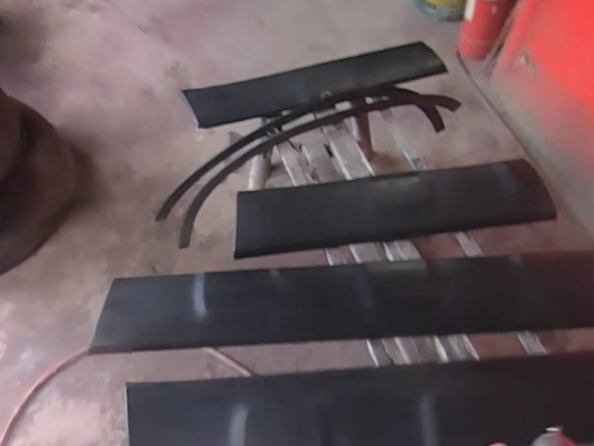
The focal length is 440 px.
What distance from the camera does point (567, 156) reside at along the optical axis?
129.4 centimetres

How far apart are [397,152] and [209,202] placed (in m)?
0.574

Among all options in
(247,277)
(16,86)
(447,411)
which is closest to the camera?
(447,411)

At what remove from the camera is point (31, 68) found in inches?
66.92

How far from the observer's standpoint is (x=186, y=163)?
1380 millimetres

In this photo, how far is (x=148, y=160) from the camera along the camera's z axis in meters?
1.411

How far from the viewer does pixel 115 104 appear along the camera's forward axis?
61.86 inches

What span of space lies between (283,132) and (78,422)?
30.96 inches

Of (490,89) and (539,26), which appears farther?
(490,89)

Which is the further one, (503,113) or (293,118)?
(503,113)

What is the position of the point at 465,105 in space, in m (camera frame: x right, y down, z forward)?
(0.531, -0.370, 1.385)

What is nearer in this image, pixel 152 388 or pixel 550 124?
pixel 152 388

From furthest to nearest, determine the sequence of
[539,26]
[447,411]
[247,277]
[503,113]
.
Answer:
[503,113], [539,26], [247,277], [447,411]

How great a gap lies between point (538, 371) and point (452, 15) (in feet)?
4.339

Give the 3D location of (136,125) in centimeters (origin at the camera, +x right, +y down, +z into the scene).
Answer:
(-55.5, -33.7, 152.0)

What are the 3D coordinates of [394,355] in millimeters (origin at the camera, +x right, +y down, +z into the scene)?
(160, 217, 722)

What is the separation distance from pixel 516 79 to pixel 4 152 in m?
1.426

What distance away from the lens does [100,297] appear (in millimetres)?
1184

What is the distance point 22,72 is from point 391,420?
1.796 meters

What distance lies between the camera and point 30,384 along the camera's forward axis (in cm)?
105.1

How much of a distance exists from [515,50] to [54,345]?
1.505 meters

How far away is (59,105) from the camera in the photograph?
1623 mm

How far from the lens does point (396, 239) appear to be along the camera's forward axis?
0.824 metres
